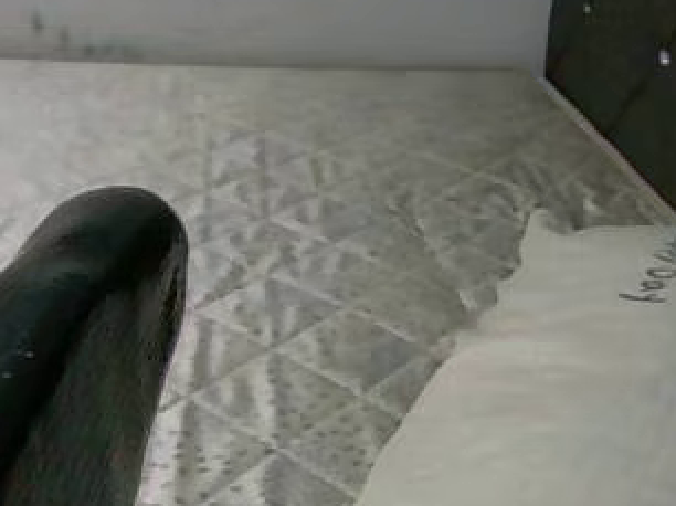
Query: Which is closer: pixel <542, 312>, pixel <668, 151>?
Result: pixel <542, 312>
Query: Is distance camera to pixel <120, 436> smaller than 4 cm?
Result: nope
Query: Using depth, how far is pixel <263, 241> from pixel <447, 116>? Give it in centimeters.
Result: 47.5 cm
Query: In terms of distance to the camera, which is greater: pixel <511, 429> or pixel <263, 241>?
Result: pixel <263, 241>
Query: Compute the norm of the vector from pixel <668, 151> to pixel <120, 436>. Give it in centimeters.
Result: 111.6 cm
